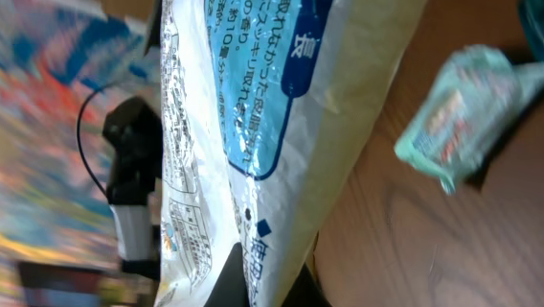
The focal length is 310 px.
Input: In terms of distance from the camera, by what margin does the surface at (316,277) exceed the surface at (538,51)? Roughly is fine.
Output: 20 centimeters
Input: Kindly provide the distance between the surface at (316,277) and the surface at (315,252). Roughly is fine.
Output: 3 centimeters
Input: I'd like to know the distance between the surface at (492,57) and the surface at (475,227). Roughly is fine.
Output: 14 centimeters
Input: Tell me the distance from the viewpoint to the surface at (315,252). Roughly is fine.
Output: 45 centimeters
